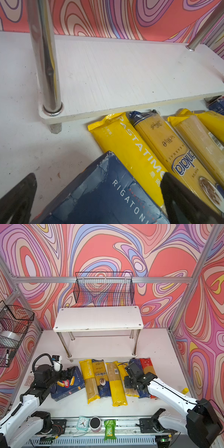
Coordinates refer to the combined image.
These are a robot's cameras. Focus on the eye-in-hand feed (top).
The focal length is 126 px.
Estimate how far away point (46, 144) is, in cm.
22.4
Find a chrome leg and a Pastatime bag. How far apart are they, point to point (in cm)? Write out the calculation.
Chrome leg: pixel (45, 58), depth ≈ 12.0 cm
Pastatime bag: pixel (121, 139), depth ≈ 22.8 cm
Gap across the image ≈ 13.4 cm
Depth gap = 22.8 − 12.0 = 10.8 cm
Straight-line distance = √(gap across the image² + depth gap²) = √(13.4² + 10.8²) = 17.2 cm
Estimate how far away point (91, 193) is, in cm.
13.8
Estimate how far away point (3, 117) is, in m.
0.235
